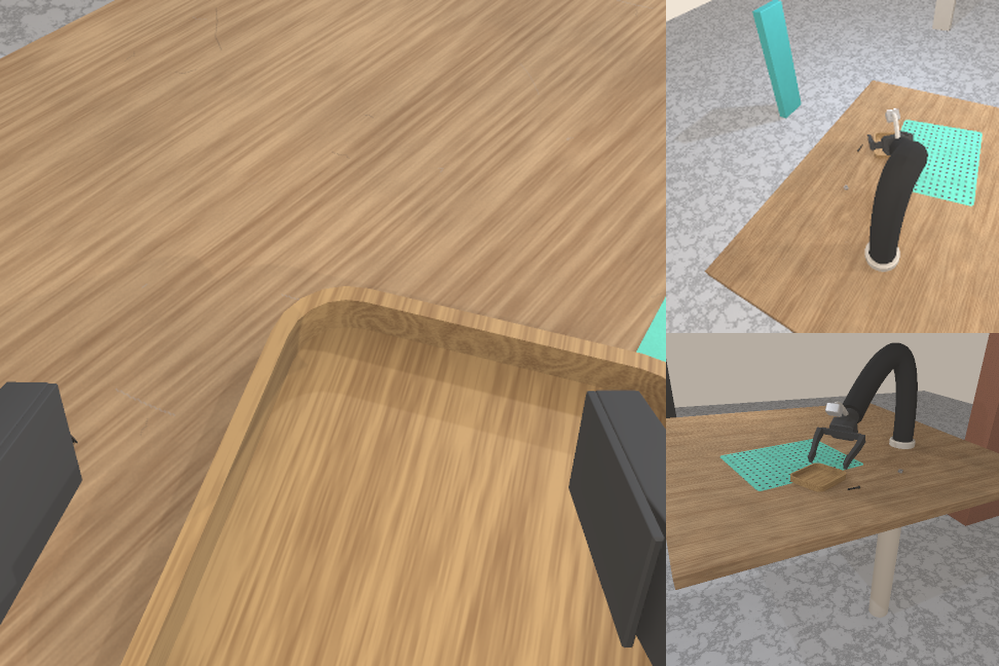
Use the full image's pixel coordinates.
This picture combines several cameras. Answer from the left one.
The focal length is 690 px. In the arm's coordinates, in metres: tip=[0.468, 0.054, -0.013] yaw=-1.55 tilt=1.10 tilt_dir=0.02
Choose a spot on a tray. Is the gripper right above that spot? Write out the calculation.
Tray: pixel (407, 496)
Going straight down, the gripper lands at: (334, 529)
Error right in the image ≈ 0.017 m
Error up in the image ≈ 0.009 m
Image right, in the arm's axes = (cos(yaw), sin(yaw)) = (cos(-1.55), sin(-1.55)) = (0.021, -1.000)
Image up, in the arm's axes = (-sin(yaw), cos(yaw)) = (1.000, 0.021)
Move = error right * image right + error up * image up = 0.017 * (0.021, -1.000) + 0.009 * (1.000, 0.021) = (0.009, -0.017) m
Target = tip + move = (0.468, 0.054) + (0.009, -0.017) = (0.477, 0.037) m
Length of the move = sqrt(0.009^2 + (-0.017)^2) = 0.019 m
Lined up (within 0.02 m)? 0.019 < 0.02, so yes
